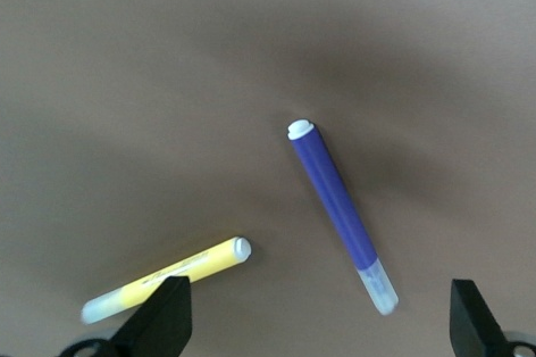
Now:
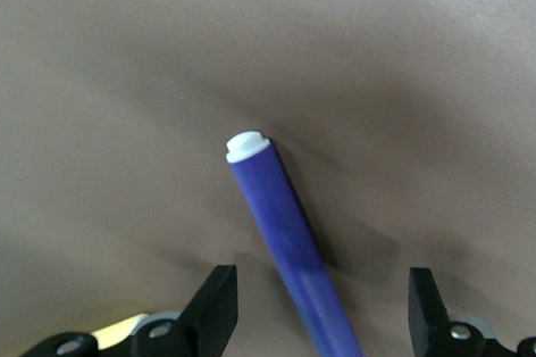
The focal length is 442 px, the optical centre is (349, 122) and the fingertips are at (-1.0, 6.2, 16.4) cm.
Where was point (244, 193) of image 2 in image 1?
[301, 159]
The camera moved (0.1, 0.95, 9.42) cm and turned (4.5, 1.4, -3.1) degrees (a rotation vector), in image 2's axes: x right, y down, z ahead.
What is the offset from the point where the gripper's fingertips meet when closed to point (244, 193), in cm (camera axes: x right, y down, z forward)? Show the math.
Match in image 1: (301, 159)
Lens distortion: small
Corrected for the turn = (301, 159) rotated by (-4.5, -1.4, 3.1) degrees = (287, 191)
Disparity in x = 287 - 244 = 43 px
Pixels from centre = 287 - 349 = -62 px
Depth = (focal length * move right - pixels from centre * move ahead) / disparity = (442 * 0.1 - (-62) * 9.42) / 43 = (44.2 - (-584.04)) / 43 = 628.24 / 43 = 14.6 cm
Right of the camera = (x - centre x) * depth / focal length = (244 - 349) * 14.6 / 442 = -3.5 cm
Down from the camera = (y - centre y) * depth / focal length = (193 - 122) * 14.6 / 442 = 2.3 cm
Offset = (right, down, depth) - fingertips = (-3.5, 2.3, 14.6) - (-1.0, 6.2, 16.4) = (-2.5, -3.9, -1.8) cm
Between the fingers? no
